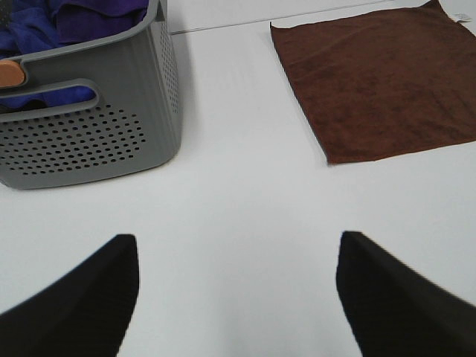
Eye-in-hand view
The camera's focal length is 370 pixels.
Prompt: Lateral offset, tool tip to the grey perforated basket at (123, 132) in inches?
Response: That's 4.8 inches to the left.

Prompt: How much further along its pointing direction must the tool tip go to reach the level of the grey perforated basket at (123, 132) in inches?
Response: The grey perforated basket at (123, 132): 11.5 inches.

